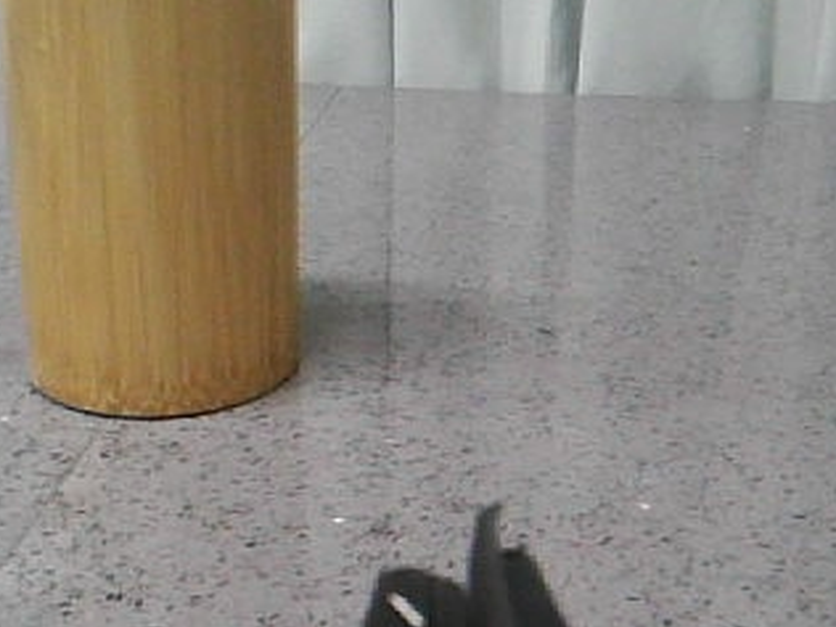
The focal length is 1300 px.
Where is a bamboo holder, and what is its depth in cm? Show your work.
Position in the image: (146, 25)
Endpoints: (11, 166), (294, 162)
Size in pixels = sqrt((294 - 11)**2 + (166 - 162)**2) = 283 px
Real size ~ 7.6 cm
Distance from the camera = focal length * real size / size in pixels = 1300 * 7.6 / 283 = 34.9 cm
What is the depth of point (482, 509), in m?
0.32
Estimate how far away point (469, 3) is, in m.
0.75
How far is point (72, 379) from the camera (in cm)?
36.5
